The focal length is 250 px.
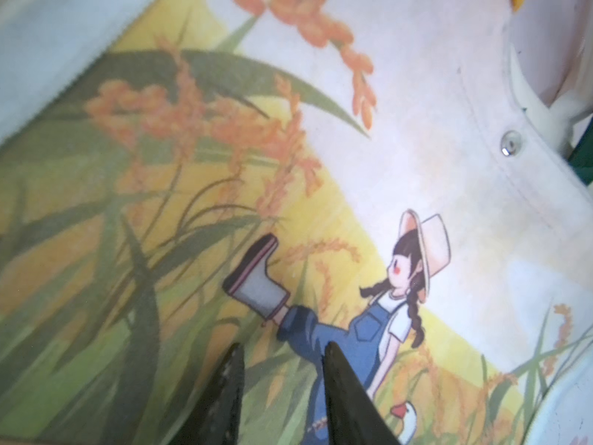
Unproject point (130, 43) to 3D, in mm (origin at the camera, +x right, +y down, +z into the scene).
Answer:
(-46, -46, 65)

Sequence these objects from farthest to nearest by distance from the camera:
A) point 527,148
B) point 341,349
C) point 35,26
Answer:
point 527,148 → point 341,349 → point 35,26

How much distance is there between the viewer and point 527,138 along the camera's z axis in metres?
0.14

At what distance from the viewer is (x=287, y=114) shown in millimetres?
89

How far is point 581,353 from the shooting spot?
0.21 metres

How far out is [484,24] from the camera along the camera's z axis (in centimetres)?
11.6

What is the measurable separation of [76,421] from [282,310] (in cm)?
7.2

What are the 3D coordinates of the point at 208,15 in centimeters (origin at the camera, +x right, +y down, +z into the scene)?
(-2.8, -6.0, 7.5)

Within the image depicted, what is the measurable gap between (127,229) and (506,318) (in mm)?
211

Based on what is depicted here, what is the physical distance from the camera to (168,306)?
0.08 m

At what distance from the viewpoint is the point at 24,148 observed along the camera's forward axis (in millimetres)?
59

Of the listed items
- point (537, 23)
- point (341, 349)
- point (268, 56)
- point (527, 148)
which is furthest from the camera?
point (537, 23)

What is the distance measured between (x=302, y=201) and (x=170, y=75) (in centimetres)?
5.8

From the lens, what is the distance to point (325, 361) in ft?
0.29

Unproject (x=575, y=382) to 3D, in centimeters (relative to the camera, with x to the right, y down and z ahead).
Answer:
(22.1, 11.9, 21.3)

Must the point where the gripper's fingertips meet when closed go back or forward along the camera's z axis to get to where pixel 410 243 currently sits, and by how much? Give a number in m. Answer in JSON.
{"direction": "forward", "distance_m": 0.026}

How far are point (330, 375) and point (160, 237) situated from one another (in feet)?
0.23

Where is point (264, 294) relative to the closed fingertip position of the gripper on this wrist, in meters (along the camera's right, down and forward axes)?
(-0.008, -0.022, 0.002)

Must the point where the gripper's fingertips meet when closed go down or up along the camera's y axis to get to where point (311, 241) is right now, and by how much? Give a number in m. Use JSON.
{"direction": "up", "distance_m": 0.041}

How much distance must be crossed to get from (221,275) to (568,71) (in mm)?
277

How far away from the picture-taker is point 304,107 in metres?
0.09

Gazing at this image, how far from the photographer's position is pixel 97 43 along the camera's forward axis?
6.4 cm

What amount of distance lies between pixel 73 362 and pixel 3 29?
3.35 inches

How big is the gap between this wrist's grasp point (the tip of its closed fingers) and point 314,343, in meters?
0.02

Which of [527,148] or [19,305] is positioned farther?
[527,148]

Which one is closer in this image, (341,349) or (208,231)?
(208,231)

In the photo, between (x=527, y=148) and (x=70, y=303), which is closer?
(x=70, y=303)
